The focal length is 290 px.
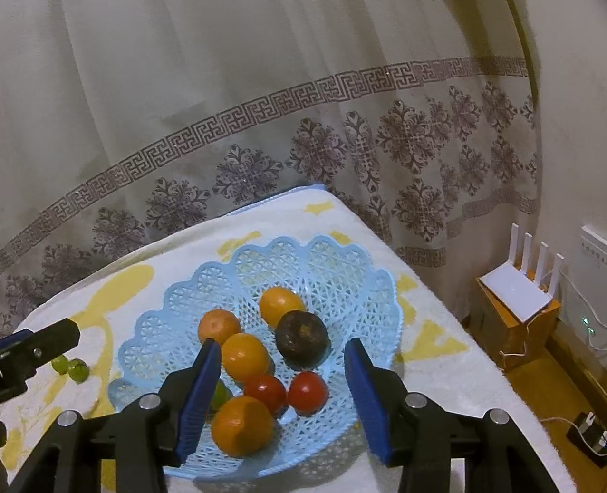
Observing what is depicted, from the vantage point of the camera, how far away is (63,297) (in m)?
0.460

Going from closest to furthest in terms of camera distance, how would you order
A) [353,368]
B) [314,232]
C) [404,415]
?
1. [404,415]
2. [353,368]
3. [314,232]

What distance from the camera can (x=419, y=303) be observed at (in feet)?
0.754

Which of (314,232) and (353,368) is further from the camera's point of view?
(314,232)

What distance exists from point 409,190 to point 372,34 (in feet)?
1.059

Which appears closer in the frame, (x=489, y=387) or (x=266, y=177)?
(x=489, y=387)

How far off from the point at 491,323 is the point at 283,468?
2.959ft

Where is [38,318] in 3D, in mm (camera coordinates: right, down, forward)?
(-559, 139, 415)

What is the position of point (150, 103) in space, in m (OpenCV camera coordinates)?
(-0.280, -0.278, 0.451)

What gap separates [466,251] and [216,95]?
76.6cm

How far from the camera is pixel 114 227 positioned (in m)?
0.541

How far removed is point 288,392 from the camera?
0.169m

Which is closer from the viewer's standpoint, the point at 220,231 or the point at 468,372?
the point at 468,372

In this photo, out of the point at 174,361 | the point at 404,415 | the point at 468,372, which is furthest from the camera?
the point at 174,361

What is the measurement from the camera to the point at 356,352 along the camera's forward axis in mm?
104

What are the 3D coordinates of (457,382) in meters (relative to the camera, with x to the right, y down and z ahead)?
(0.104, 0.087, 0.159)

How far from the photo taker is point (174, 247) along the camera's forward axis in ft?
1.576

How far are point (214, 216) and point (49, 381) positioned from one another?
45.0 centimetres

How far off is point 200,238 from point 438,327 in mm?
389

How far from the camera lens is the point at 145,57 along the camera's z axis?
1.327ft

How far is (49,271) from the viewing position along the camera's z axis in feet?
1.681

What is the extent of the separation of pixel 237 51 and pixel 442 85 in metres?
0.459

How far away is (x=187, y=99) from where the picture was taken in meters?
0.470
